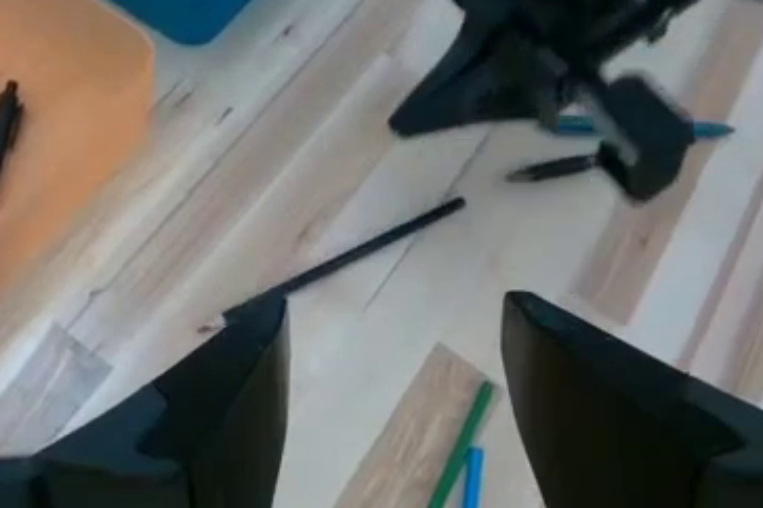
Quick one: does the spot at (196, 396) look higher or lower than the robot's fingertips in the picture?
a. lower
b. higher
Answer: a
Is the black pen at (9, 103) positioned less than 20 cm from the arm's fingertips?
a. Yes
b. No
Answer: b
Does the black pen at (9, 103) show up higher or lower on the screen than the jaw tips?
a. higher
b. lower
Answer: a
